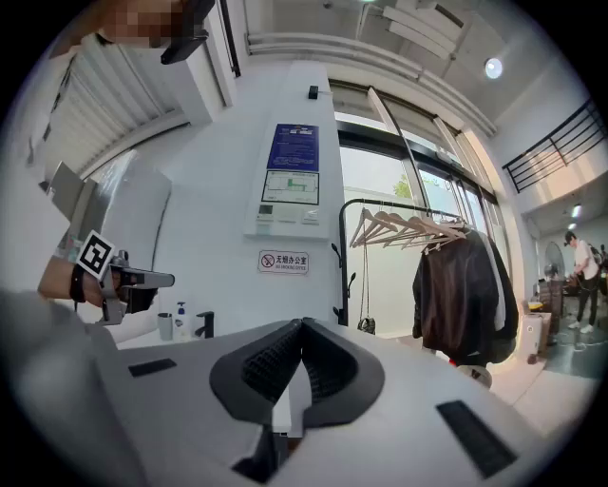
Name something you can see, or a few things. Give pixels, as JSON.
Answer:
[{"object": "coat rack", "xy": [418, 238]}]

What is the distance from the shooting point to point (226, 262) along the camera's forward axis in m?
0.675

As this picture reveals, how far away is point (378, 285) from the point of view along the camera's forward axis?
914 millimetres

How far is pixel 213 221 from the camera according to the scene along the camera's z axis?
0.711 m

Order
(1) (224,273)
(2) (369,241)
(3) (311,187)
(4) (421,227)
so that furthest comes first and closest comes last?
(2) (369,241) > (3) (311,187) > (1) (224,273) > (4) (421,227)

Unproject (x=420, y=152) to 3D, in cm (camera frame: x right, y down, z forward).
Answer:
(140.0, -115.1, 128.2)

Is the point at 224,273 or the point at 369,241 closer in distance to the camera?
the point at 224,273

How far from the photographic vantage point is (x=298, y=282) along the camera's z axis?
680 millimetres

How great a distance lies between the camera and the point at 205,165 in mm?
777

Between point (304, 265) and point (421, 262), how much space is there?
864mm

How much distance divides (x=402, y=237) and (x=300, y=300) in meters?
0.597

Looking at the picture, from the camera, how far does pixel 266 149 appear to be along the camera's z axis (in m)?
0.792

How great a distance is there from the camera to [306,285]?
0.678 metres

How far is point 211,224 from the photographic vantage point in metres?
0.705

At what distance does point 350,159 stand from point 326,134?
0.583 meters

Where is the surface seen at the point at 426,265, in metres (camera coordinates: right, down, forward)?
(0.847, 0.133, 0.830)

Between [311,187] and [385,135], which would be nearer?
[311,187]

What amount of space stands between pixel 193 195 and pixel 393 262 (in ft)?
4.632
